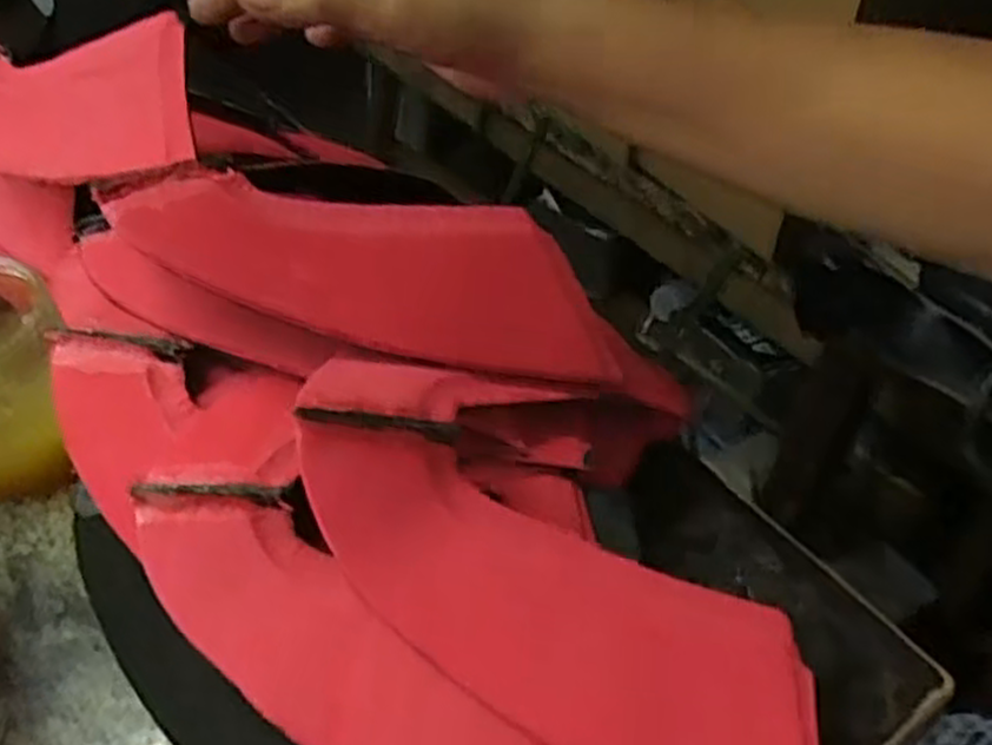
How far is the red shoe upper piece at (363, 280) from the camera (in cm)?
32.4
